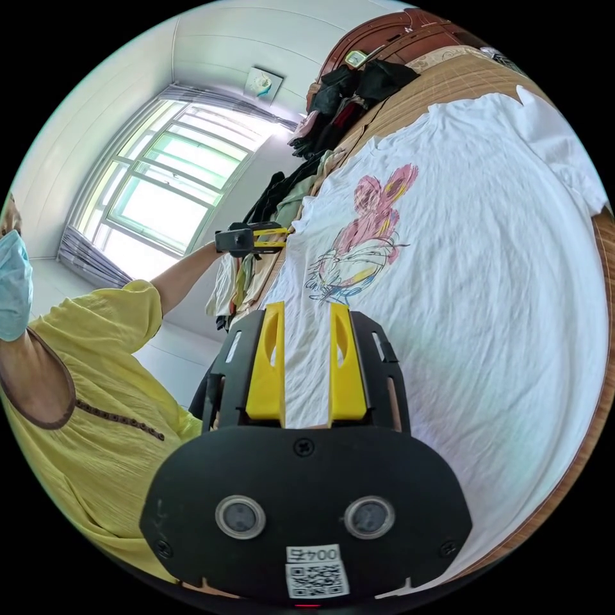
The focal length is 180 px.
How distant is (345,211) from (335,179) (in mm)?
221

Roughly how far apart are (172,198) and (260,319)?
8.117 ft

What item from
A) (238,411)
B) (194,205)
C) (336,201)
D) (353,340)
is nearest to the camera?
(238,411)

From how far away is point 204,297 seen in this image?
6.159 feet

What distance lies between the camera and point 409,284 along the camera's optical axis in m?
0.145

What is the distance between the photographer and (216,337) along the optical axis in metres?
2.092

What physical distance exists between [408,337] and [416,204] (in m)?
0.162

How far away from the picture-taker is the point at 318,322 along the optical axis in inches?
9.50

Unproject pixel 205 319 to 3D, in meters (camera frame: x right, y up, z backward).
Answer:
(-1.266, -0.087, -1.969)

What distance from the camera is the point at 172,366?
134.8cm

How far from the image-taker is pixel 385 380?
2.78 inches

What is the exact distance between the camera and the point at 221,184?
1.651 meters

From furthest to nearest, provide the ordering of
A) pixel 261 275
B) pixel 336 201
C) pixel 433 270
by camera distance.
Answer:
pixel 261 275 > pixel 336 201 > pixel 433 270

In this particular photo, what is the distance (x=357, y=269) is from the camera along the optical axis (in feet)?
0.715

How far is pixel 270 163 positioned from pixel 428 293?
2.427 m

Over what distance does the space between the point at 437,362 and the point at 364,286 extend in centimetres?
11.9

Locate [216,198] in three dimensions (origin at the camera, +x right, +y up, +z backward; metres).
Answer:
(-1.087, 1.318, -1.669)

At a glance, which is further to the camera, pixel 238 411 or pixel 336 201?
pixel 336 201

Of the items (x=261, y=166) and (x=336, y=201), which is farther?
(x=261, y=166)

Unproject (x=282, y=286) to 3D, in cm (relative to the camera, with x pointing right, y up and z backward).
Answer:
(-6.7, 6.6, -43.7)

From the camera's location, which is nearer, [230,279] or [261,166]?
[230,279]

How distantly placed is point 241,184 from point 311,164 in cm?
158.5

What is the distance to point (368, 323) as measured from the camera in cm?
9.9
